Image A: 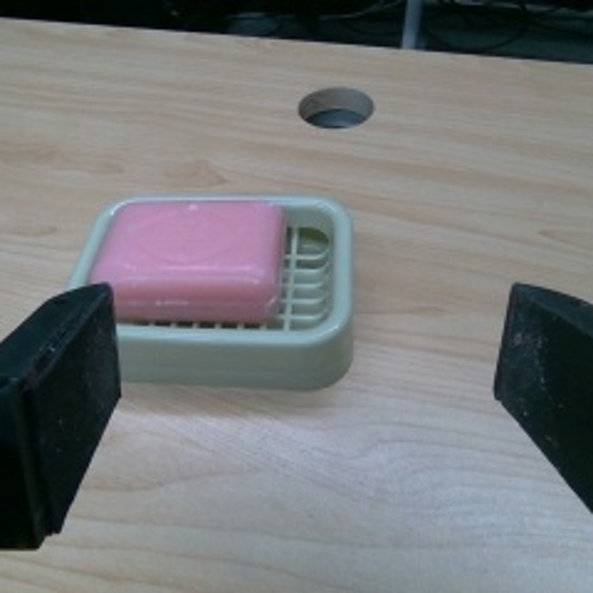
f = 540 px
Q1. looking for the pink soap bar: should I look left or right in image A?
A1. left

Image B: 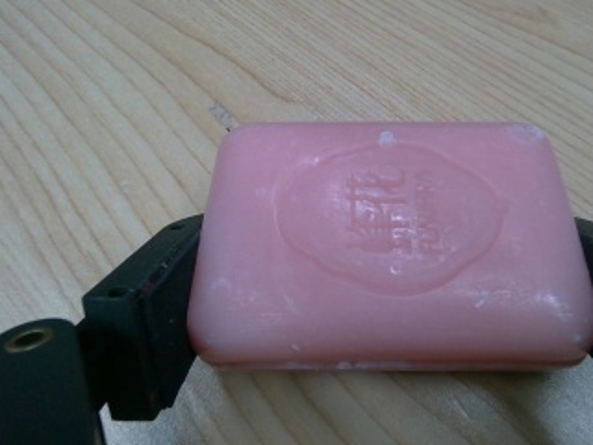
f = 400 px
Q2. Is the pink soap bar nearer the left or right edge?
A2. right

